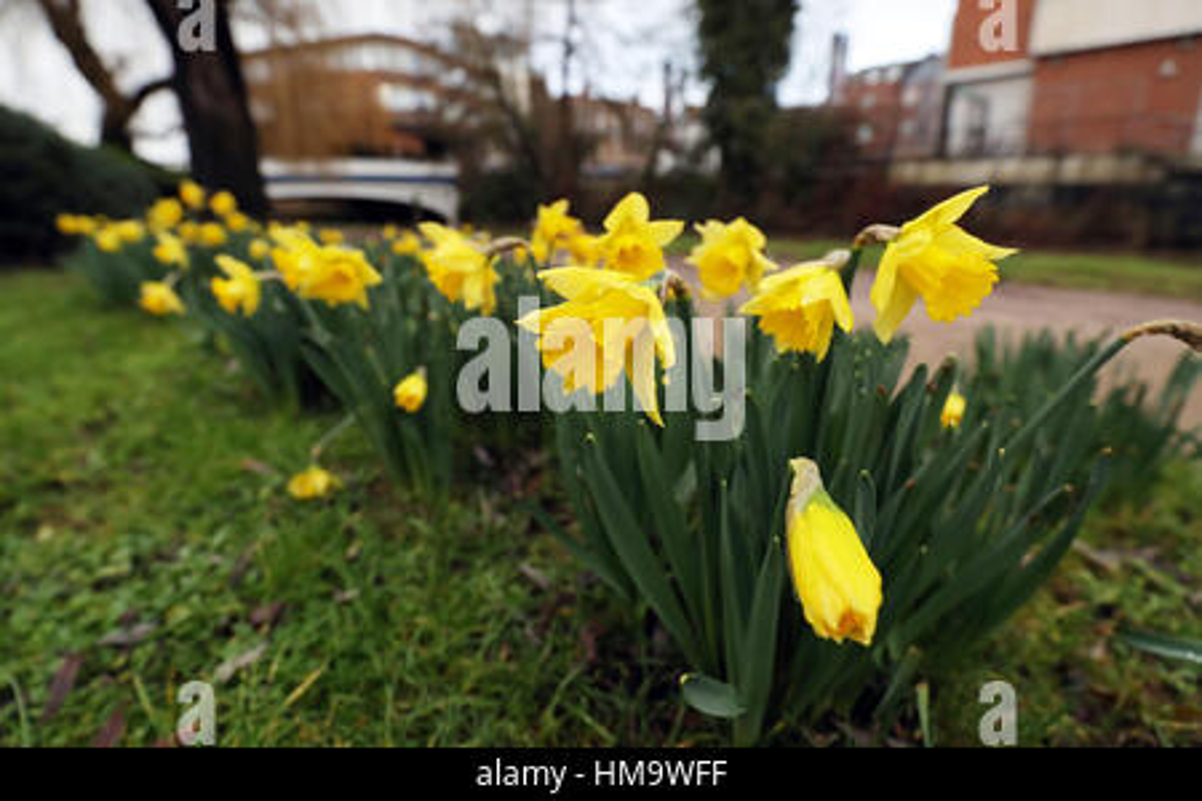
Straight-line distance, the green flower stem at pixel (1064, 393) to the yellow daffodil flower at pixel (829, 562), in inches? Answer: 5.4 inches
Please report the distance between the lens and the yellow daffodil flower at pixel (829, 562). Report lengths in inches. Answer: 11.1 inches
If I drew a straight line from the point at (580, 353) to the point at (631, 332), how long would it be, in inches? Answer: 0.9 inches
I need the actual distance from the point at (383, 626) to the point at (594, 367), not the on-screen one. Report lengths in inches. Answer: 9.7 inches
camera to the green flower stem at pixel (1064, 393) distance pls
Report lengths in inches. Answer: 12.2 inches
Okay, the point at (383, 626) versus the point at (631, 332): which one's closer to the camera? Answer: The point at (631, 332)
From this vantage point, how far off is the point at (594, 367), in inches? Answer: 11.5 inches
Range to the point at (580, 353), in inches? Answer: 11.5 inches
